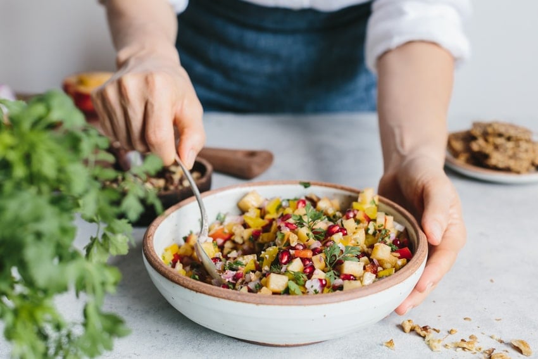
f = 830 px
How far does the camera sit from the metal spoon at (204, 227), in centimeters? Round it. 81 centimeters
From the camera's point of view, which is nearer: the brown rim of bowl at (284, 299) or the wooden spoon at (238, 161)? the brown rim of bowl
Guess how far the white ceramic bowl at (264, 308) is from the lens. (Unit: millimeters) 648 millimeters
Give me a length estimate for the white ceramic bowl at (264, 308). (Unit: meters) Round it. 0.22 meters
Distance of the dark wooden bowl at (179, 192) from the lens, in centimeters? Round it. 90 centimeters
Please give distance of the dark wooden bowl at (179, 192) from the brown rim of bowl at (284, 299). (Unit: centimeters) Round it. 29 centimeters
